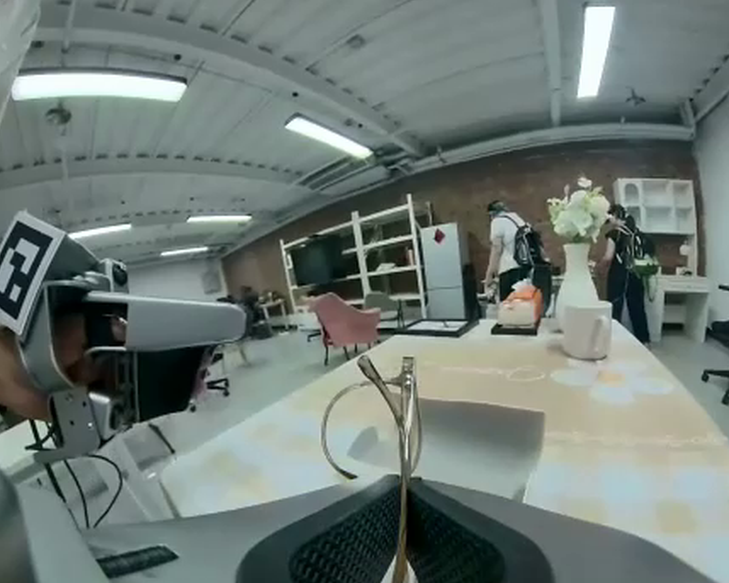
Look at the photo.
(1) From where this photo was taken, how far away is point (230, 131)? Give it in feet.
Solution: 9.1
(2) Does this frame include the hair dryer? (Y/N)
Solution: N
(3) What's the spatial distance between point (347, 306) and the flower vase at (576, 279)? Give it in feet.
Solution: 8.0
